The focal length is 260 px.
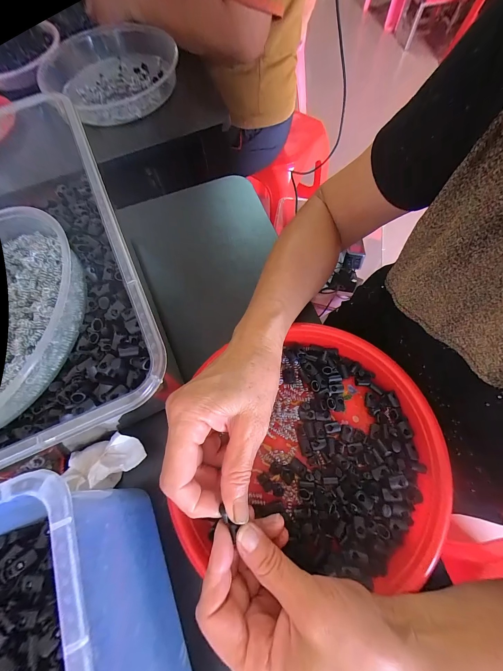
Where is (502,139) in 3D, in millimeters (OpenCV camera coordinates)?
(159, -124, 166)

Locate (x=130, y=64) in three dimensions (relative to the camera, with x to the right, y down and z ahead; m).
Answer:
(-0.217, -0.483, 0.468)

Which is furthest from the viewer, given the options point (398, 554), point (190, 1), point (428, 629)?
point (190, 1)

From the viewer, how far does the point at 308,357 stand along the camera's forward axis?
0.276m

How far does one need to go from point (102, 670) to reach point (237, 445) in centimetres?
11.4

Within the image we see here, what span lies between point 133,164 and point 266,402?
1.491 ft

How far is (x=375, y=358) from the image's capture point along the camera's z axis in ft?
0.856

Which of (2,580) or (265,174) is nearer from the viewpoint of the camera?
(2,580)

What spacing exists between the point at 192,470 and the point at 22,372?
16.4 centimetres

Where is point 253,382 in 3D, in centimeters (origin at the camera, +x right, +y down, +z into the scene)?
(0.1, 3.2, 18.1)

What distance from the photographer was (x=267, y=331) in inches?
8.06

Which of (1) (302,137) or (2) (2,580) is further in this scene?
(1) (302,137)

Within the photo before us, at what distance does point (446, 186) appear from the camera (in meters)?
0.205

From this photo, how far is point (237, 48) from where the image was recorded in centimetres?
50.8

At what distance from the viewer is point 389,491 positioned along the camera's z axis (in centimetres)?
22.5

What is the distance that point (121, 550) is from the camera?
6.77 inches

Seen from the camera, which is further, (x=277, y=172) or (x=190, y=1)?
(x=277, y=172)

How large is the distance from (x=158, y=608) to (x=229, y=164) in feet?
2.710

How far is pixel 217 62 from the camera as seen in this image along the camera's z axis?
527 mm

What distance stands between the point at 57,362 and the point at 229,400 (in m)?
0.149

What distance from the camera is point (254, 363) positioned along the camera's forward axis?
187 mm

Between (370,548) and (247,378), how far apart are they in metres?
0.179

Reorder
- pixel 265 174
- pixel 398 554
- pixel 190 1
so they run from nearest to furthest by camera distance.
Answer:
pixel 398 554 < pixel 190 1 < pixel 265 174
